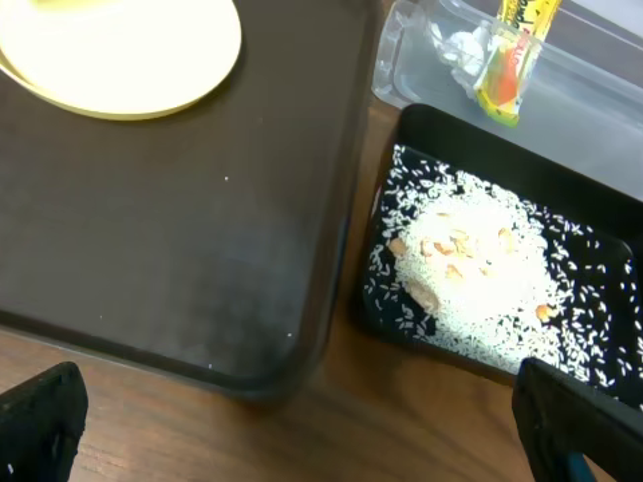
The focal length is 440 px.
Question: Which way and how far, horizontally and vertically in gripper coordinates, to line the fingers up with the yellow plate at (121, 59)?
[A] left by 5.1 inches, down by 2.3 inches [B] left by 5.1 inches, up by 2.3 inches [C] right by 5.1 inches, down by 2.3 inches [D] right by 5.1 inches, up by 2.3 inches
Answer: [B] left by 5.1 inches, up by 2.3 inches

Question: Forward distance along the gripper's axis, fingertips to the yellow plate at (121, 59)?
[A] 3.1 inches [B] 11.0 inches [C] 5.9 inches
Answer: [B] 11.0 inches

